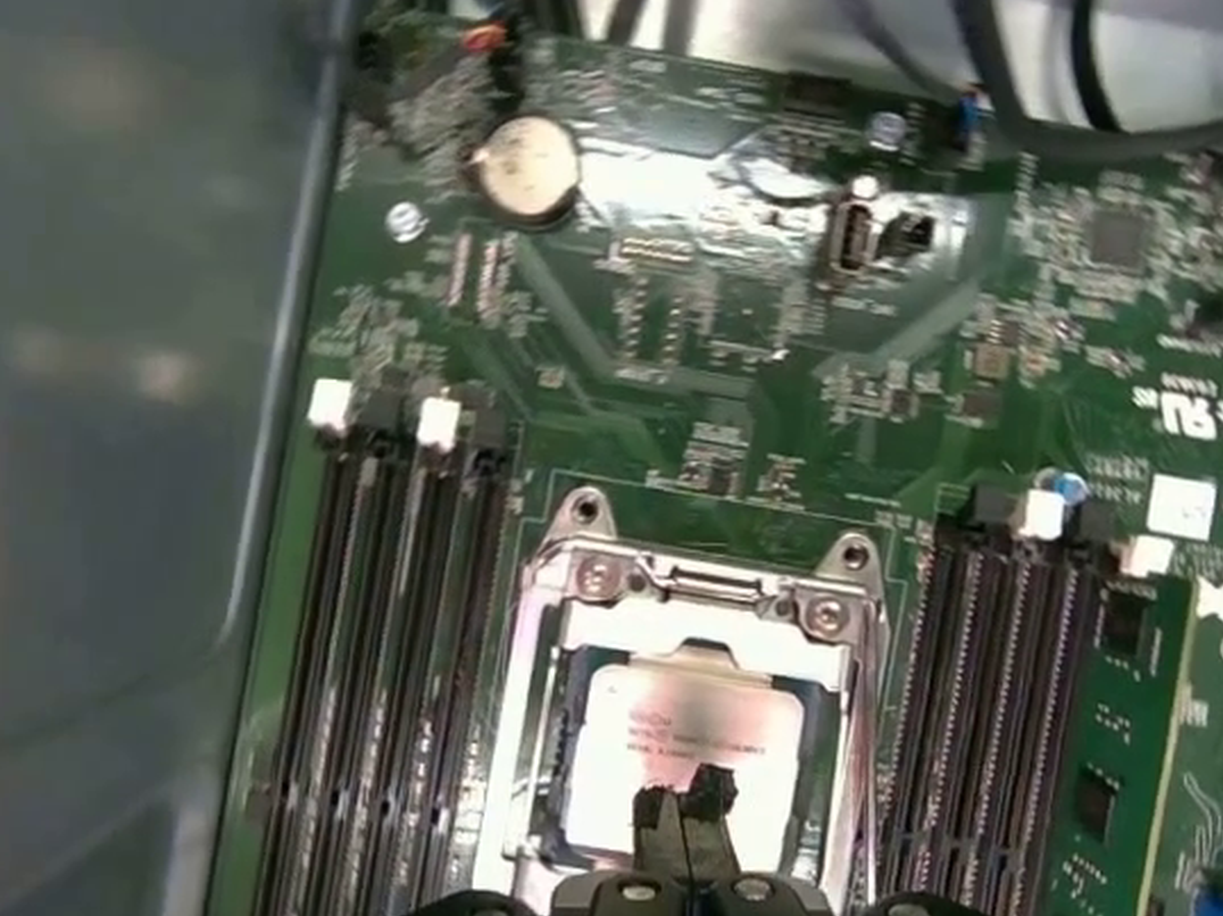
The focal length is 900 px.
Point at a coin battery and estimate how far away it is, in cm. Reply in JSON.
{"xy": [523, 169], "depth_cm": 18.1}
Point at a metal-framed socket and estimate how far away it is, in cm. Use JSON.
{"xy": [580, 589], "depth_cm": 18.1}
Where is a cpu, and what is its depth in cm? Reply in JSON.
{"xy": [683, 719], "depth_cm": 17.8}
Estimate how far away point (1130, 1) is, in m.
0.202
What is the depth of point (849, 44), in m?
0.202
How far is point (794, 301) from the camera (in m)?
0.188
